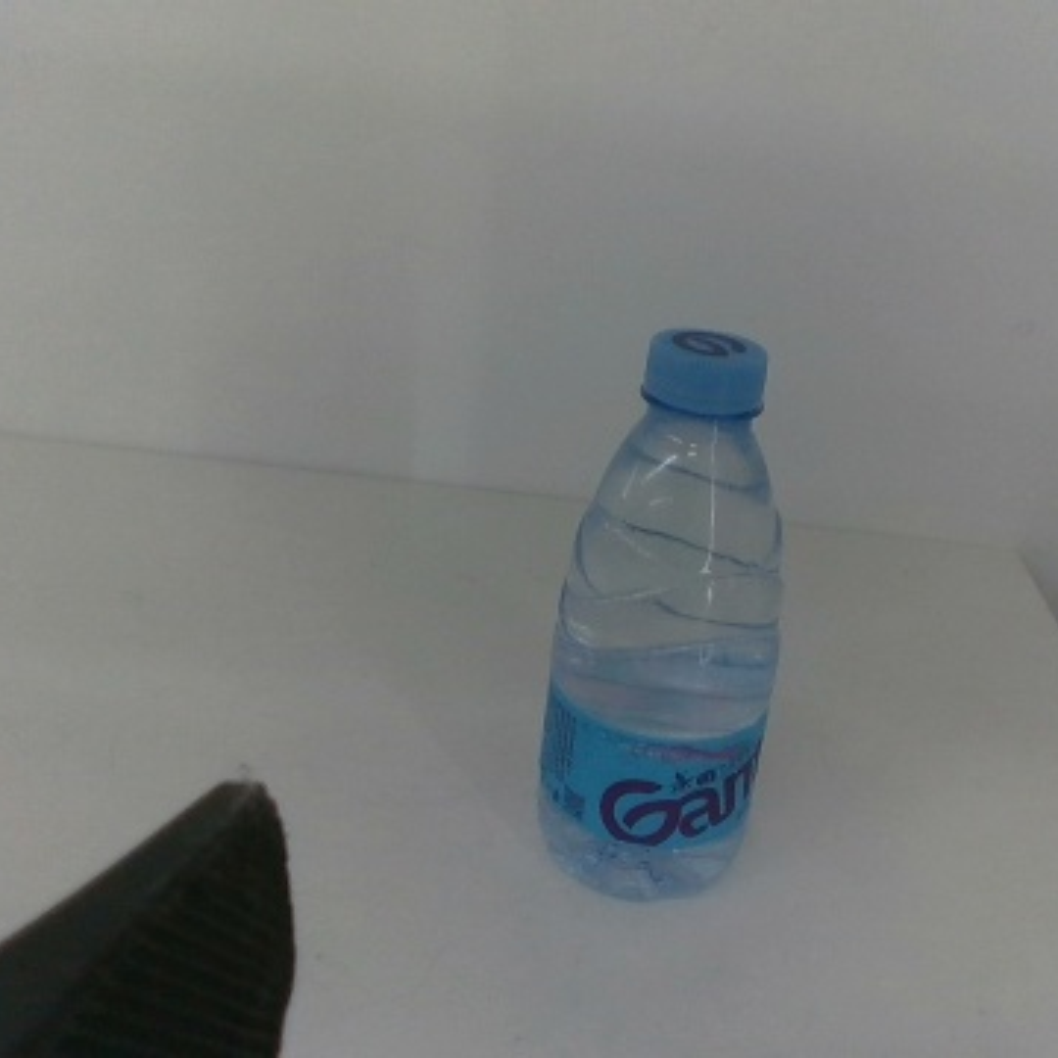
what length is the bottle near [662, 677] 16.4 cm
